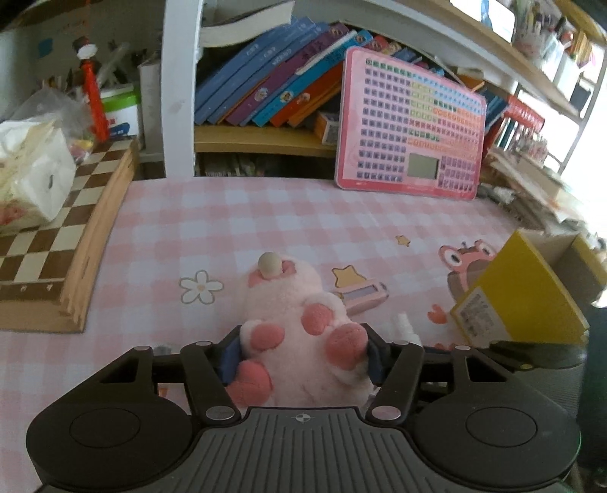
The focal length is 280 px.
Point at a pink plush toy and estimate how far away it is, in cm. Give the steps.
Position in the image: (300, 326)
Opposite edges: (242, 330), (364, 329)
Apparent size = √((364 - 242)² + (330 - 329)²) = 122 px
Physical size ≈ 5.4 cm
Depth = focal length × physical size / apparent size = 280 × 5.4 / 122 = 12.4 cm
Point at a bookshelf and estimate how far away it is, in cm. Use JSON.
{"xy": [266, 140], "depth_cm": 38.1}
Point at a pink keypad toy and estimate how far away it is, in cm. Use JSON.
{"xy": [410, 129], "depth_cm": 38.7}
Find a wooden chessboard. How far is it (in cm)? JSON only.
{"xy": [65, 235], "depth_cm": 17.8}
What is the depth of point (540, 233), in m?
0.212
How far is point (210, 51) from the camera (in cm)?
31.1
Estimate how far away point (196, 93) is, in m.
0.342
